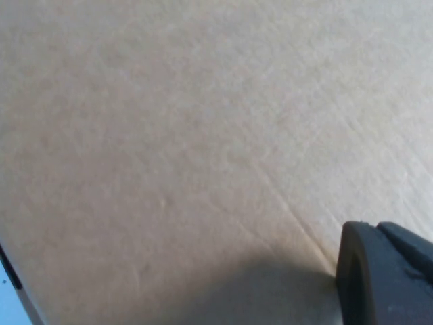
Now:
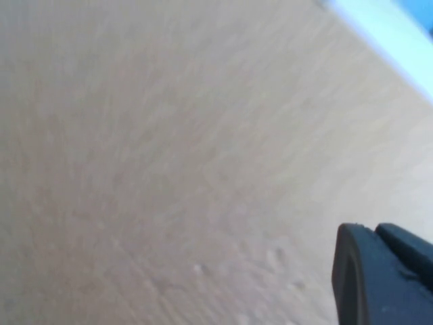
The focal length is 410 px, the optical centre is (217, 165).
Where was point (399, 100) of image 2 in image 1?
out of view
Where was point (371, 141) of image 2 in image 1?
out of view
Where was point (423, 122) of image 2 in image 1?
out of view
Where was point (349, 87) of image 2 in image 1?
out of view
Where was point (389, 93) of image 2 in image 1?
out of view
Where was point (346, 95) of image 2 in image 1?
out of view
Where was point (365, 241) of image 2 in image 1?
on the gripper
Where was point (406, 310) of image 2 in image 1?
on the gripper
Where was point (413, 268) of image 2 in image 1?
on the gripper
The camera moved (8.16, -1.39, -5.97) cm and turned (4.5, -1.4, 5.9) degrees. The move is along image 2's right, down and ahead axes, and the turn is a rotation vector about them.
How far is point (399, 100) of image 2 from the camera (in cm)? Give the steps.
Same point in image 1: out of view, so can't triangulate
Depth ≈ 25.5 cm
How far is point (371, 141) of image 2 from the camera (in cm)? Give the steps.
Same point in image 1: out of view, so can't triangulate
Depth ≈ 23.7 cm
